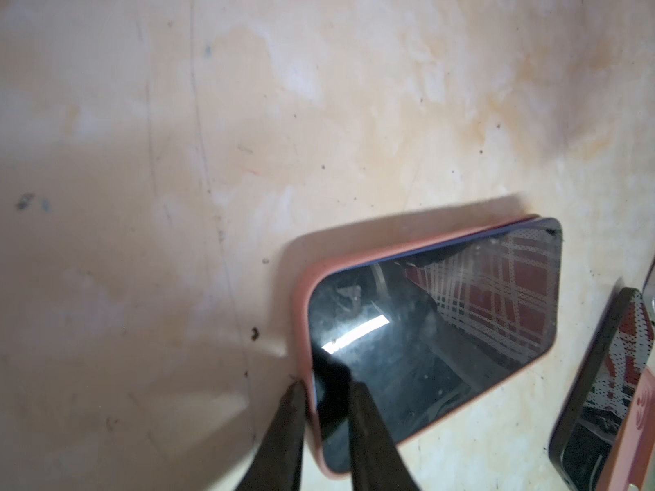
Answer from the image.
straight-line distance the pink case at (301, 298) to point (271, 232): 1 inch.
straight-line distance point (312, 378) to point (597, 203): 9 inches.
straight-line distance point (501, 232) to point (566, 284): 4 inches.
